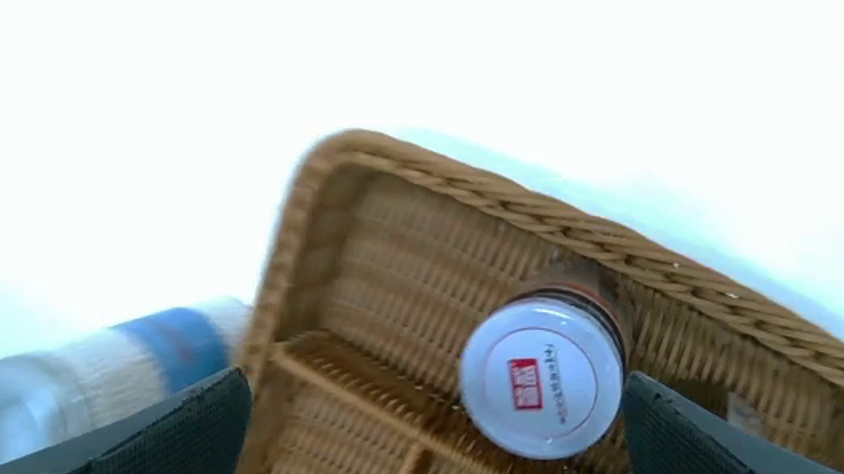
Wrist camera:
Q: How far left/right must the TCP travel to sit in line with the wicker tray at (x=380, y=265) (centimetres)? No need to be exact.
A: 4 to the left
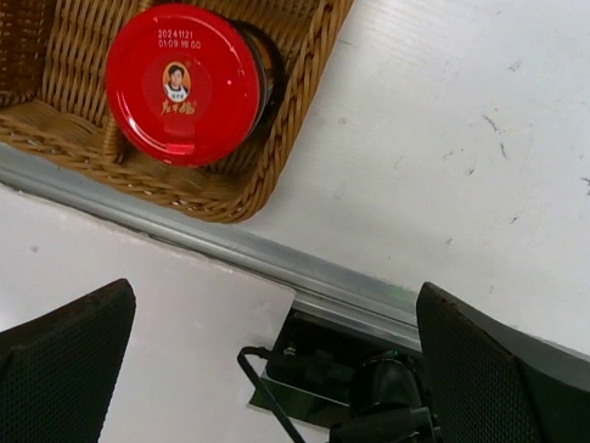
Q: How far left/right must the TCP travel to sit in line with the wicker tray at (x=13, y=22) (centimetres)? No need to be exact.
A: 17 to the left
